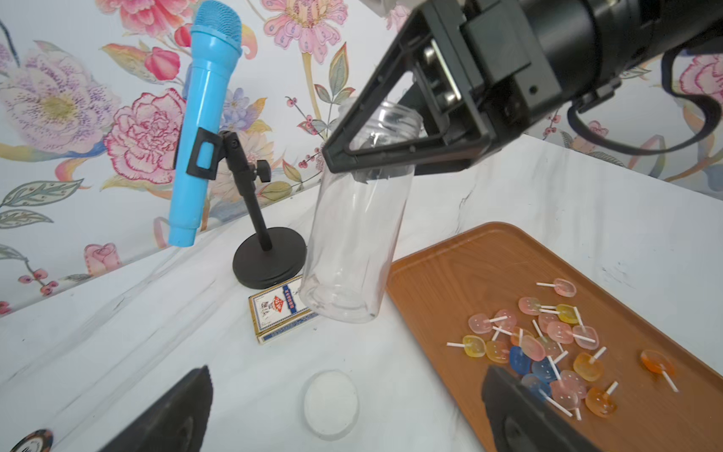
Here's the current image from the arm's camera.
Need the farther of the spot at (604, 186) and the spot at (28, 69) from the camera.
the spot at (604, 186)
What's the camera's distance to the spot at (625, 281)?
approx. 36.5cm
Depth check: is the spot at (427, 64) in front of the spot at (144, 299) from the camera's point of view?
yes
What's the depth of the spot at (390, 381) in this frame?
approx. 29.5cm
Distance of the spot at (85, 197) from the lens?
approx. 41.1cm
